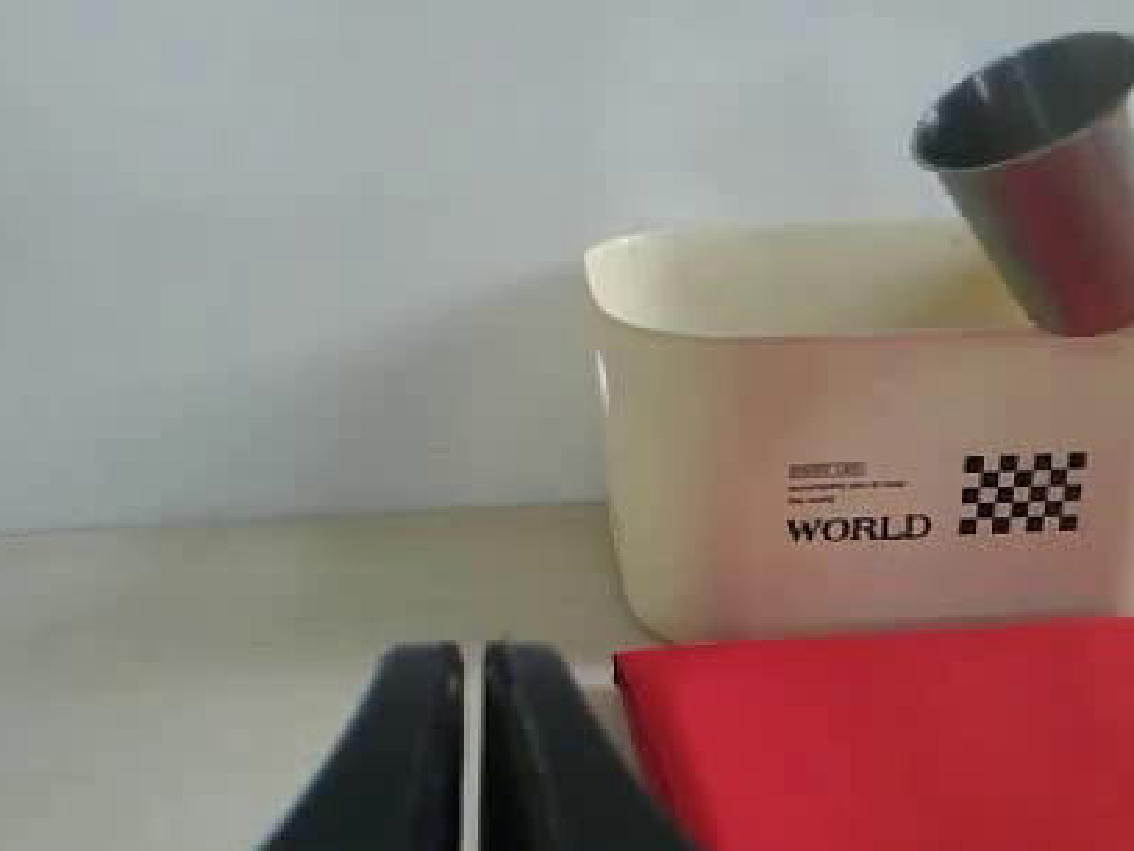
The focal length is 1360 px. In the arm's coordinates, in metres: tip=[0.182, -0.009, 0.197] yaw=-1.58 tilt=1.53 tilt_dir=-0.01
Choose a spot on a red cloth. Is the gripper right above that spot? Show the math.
Red cloth: at (1068, 844)
Spot straight below the gripper: below the picture
Gap right in the picture ≈ 0.171 m
Gap up in the picture ≈ 0.239 m
Picture right, in the arm's axes = (cos(yaw), sin(yaw)) = (cos(-1.58), sin(-1.58)) = (-0.009, -1.000)
Picture up, in the arm's axes = (-sin(yaw), cos(yaw)) = (1.000, -0.009)
Move = gap right × picture right + gap up × picture up = 0.171 × (-0.009, -1.000) + 0.239 × (1.000, -0.009) = (0.237, -0.173) m
Goal = tip + move = (0.182, -0.009) + (0.237, -0.173) = (0.419, -0.182) m
Distance to move = √(0.237² + (-0.173)²) = 0.293 m
Lined up (within 0.02 m)? 0.293 ≥ 0.02, so no
